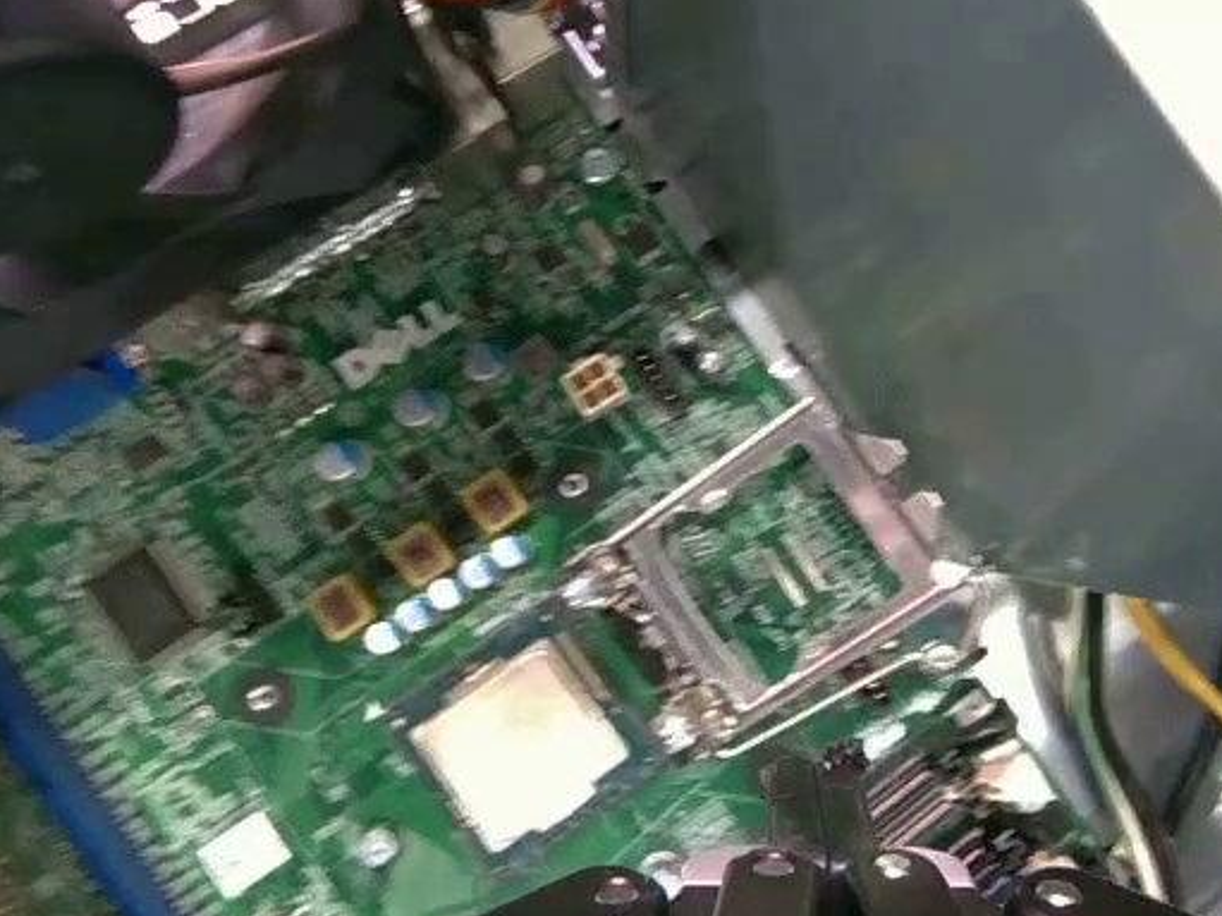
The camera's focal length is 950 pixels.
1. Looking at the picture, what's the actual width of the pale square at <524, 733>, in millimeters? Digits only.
34
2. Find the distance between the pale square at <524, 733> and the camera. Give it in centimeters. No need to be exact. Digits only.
19
